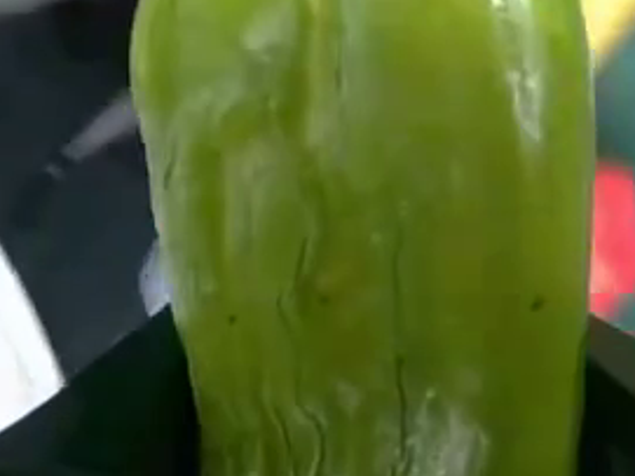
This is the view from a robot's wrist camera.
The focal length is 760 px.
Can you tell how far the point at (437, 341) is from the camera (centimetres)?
7.4 cm
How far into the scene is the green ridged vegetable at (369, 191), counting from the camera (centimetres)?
7.1 cm
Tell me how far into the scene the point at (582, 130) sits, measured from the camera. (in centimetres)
7.4 cm
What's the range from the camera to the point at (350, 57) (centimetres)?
6.8 cm
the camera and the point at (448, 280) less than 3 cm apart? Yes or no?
No
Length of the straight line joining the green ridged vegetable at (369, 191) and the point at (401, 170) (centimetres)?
0.4 cm
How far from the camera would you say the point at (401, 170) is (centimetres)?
7.0 cm
